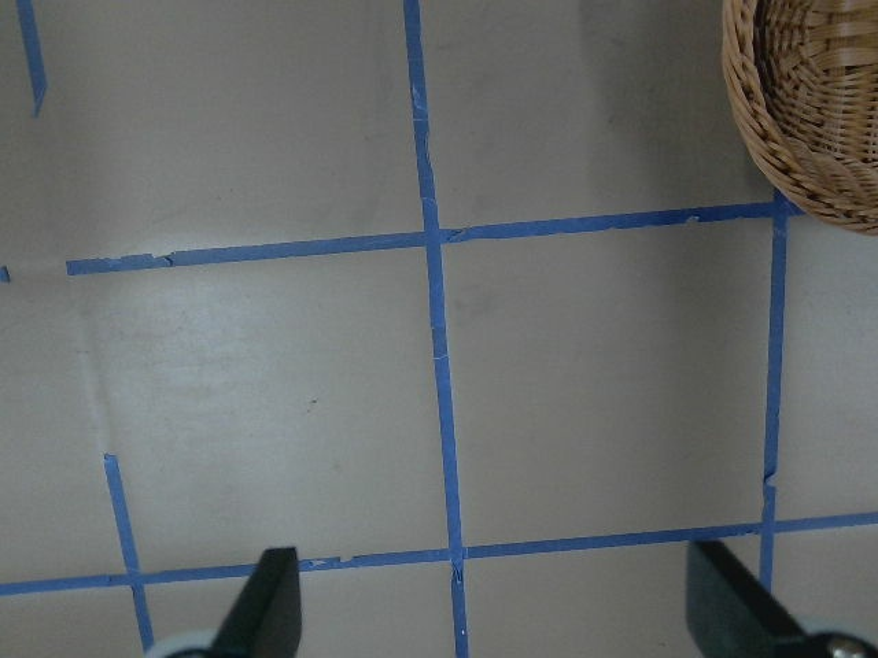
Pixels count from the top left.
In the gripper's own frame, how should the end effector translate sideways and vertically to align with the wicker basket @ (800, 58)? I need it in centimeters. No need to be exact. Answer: It's 21 cm to the right and 20 cm up.
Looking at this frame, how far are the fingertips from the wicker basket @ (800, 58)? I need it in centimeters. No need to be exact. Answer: Around 39 cm to the wicker basket @ (800, 58).
